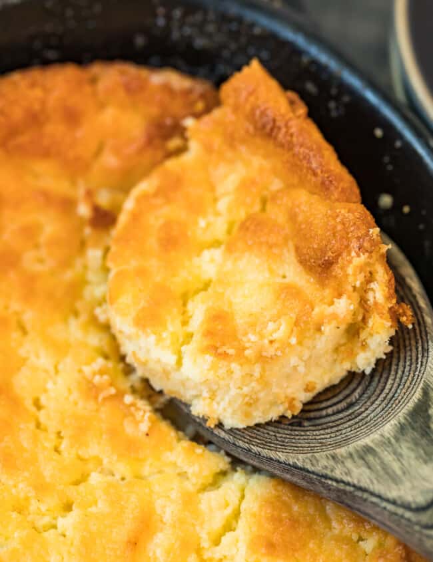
How far away does the baked spoon bread at <252, 263> sit from the point where this was shot in inches?
approx. 9.3 in
How far away does the surface at <278, 299> sit from the point where this was shot in inches?
approx. 9.0 in
How far away does the surface at <36, 235> sit from the point where this was shot in inches?
approx. 10.3 in
How far away does the surface at <78, 225> sit from the point where this was shot in inches?
approx. 10.5 in
How far away does the surface at <428, 174> sit from the point where this was shot in inches?
approx. 9.7 in
Please compute the straight-line distance between the surface at <36, 235> and the baked spoon bread at <252, 263>. Give it in inches.
approx. 2.4 in
